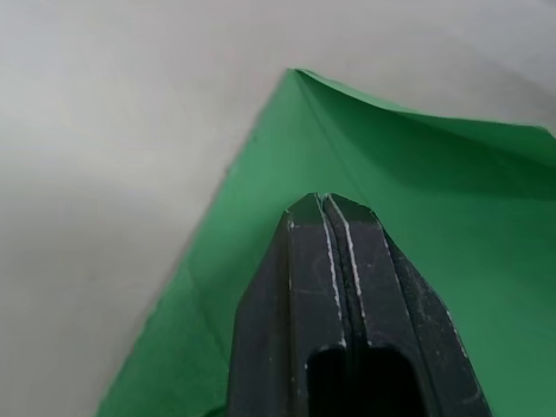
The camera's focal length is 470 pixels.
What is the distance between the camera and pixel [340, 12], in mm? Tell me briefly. About 153 mm.
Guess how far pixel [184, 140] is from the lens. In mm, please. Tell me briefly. Roughly 118 mm from the viewpoint.
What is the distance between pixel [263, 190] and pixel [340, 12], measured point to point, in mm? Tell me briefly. They're about 81 mm apart.
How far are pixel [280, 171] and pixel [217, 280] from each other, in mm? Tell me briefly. About 30 mm, straight-line.
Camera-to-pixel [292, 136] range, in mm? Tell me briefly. 114 mm or so.
